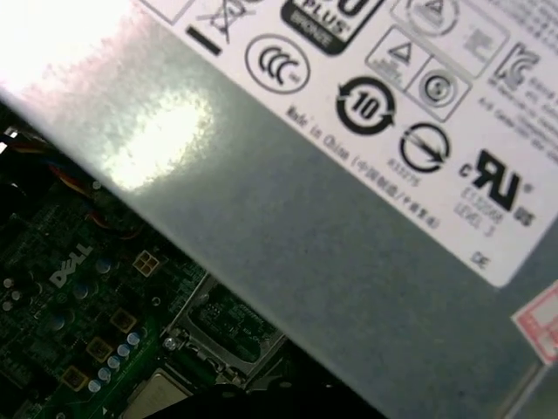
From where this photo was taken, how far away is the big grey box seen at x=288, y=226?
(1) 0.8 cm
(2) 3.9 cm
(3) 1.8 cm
(2) 3.9 cm
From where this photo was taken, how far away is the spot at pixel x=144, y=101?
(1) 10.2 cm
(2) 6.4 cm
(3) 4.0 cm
(3) 4.0 cm
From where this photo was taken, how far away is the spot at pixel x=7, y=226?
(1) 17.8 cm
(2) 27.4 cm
(1) 17.8 cm
